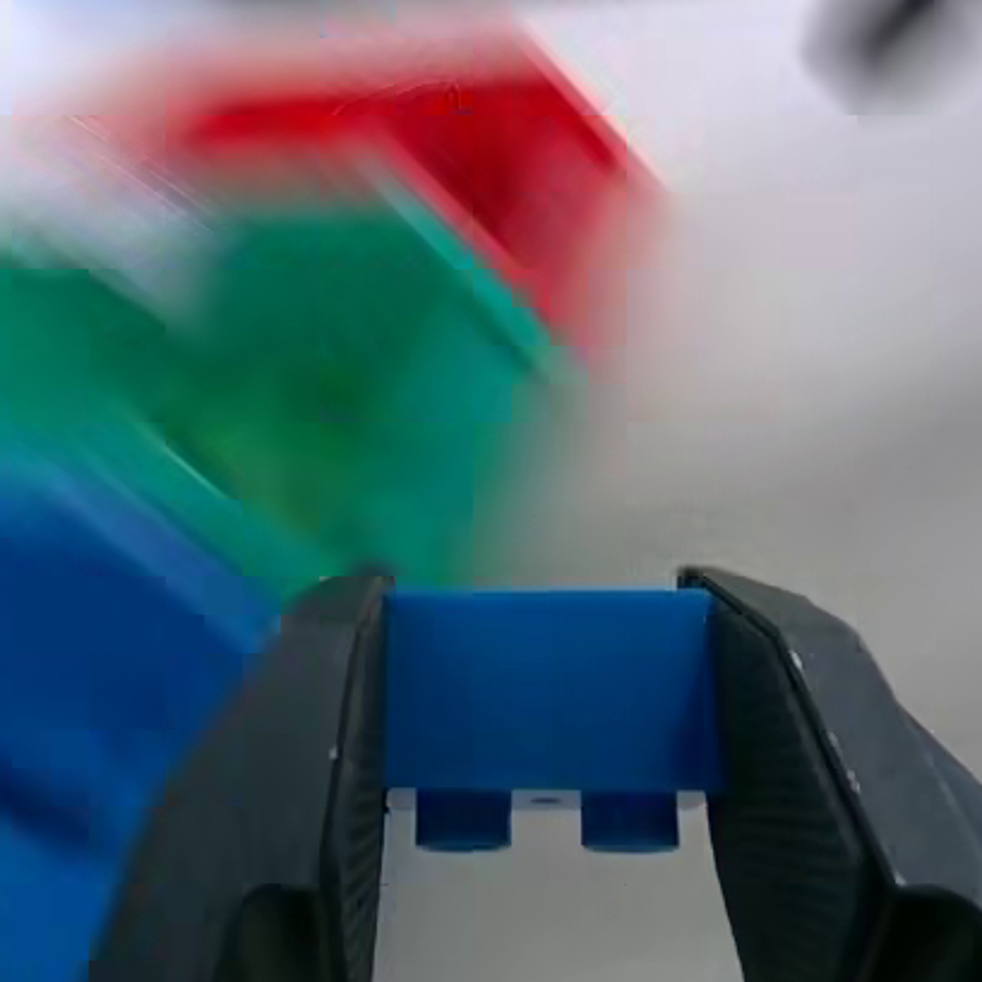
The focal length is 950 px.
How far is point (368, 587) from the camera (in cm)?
9.3
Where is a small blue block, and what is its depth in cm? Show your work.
Location: (548, 685)
Opposite edges: (553, 591), (553, 791)
Size in pixels = 791 − 591 = 200 px
True size ≈ 1.9 cm
Depth = focal length × true size ÷ size in pixels = 950 × 1.9 ÷ 200 = 9.0 cm
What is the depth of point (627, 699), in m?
0.092
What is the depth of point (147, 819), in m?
0.064
